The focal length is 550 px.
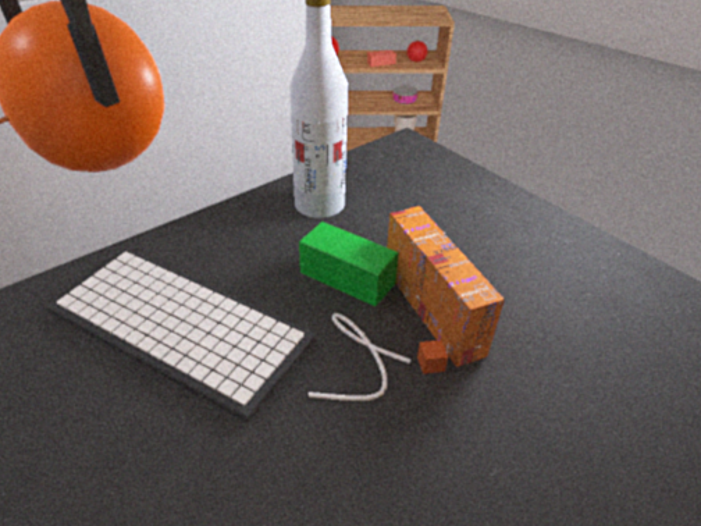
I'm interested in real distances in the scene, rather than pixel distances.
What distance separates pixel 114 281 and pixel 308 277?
0.24 m

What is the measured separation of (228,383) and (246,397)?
27 mm

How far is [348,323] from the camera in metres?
0.65

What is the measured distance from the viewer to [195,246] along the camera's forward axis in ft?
2.48

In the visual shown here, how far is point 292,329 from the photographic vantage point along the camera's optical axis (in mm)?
622

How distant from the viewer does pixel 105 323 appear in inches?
24.34

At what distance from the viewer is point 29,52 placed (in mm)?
231

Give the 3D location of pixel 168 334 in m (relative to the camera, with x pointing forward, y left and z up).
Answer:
(0.609, 0.207, -0.082)

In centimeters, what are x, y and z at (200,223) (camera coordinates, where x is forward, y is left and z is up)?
(79.8, 22.2, 5.7)

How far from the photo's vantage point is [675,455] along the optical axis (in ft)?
1.76

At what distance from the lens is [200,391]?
0.56 meters

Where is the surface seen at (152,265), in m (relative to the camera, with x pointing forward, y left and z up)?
(0.698, 0.258, -0.004)

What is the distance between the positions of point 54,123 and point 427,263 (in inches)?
17.18

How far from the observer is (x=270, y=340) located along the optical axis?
0.61m

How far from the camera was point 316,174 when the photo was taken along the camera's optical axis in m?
0.77
